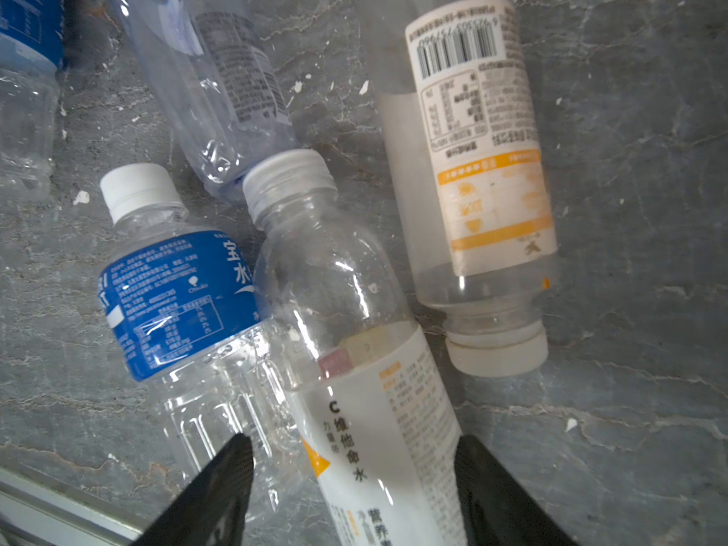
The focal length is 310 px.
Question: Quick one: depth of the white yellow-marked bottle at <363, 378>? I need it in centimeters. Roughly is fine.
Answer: 11 centimeters.

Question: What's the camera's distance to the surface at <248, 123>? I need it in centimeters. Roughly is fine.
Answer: 12 centimeters.

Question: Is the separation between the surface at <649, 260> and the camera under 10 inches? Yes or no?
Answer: Yes.

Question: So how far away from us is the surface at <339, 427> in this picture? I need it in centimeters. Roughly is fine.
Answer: 11 centimeters.

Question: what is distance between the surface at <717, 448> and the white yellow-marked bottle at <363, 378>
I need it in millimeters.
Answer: 186 millimeters.

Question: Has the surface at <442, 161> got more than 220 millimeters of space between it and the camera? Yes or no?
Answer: No.

